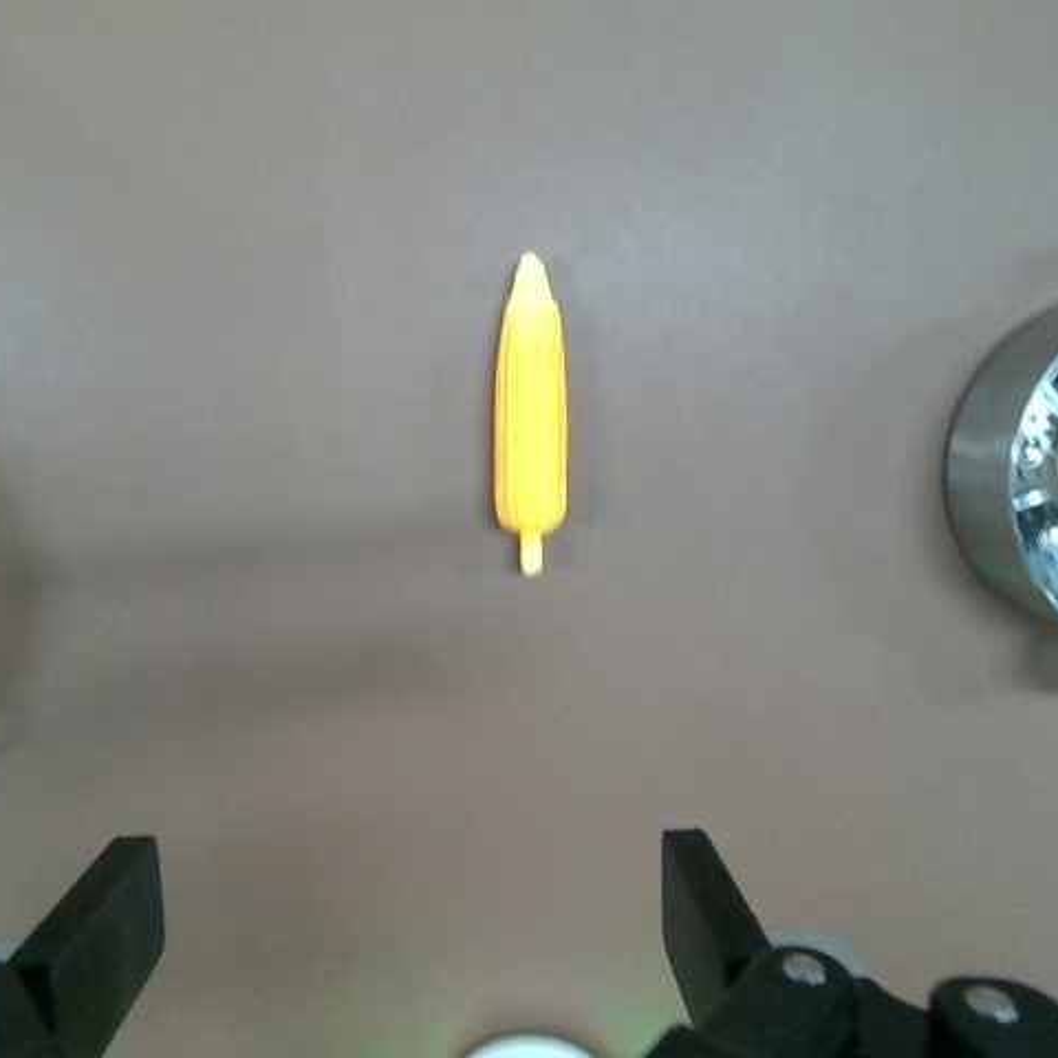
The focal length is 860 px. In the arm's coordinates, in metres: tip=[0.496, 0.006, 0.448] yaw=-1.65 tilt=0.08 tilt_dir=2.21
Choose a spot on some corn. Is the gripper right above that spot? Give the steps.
Corn: pixel (530, 417)
Going straight down, the gripper lands at: (486, 510)
Gap right in the picture ≈ 0.030 m
Gap up in the picture ≈ 0.067 m
Picture right, in the arm's axes = (cos(yaw), sin(yaw)) = (cos(-1.65), sin(-1.65)) = (-0.079, -0.997)
Picture up, in the arm's axes = (-sin(yaw), cos(yaw)) = (0.997, -0.079)
Move = gap right · picture right + gap up · picture up = 0.030 · (-0.079, -0.997) + 0.067 · (0.997, -0.079) = (0.064, -0.035) m
Goal = tip + move = (0.496, 0.006) + (0.064, -0.035) = (0.560, -0.029) m
Length of the move = √(0.064² + (-0.035)²) = 0.073 m
Lined up (within 0.02 m)? 0.073 ≥ 0.02, so no
